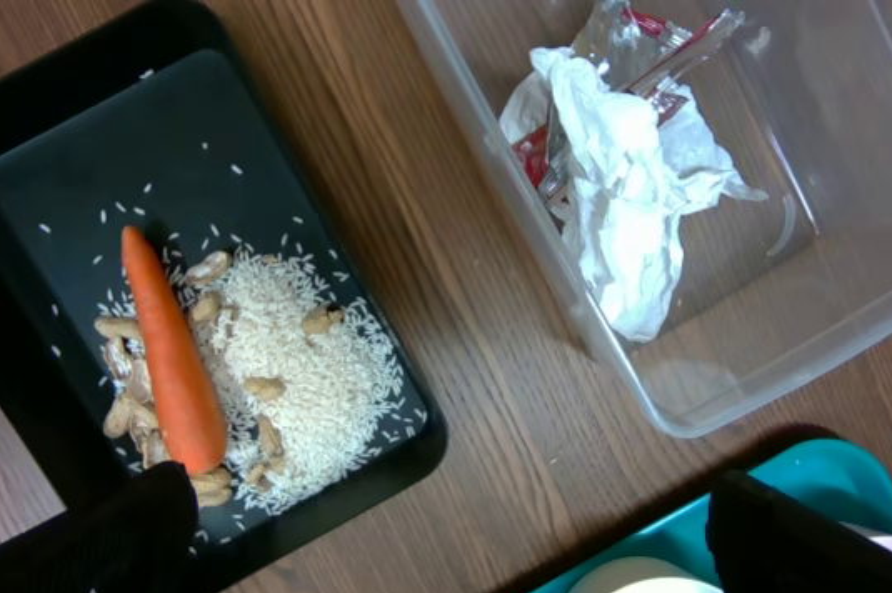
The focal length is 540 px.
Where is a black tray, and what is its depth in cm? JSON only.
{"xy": [35, 184], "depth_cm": 29.2}
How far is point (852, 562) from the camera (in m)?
0.064
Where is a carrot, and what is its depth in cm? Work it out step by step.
Pixel: (172, 358)
Endpoints: (127, 226), (208, 470)
Span in the image = sqrt((208 - 127)**2 + (470 - 226)**2) = 257 px
Physical span ~ 13.6 cm
Depth = focal length * physical span / span in the image = 540 * 13.6 / 257 = 28.6 cm
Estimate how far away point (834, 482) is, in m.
0.334
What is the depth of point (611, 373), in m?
0.325
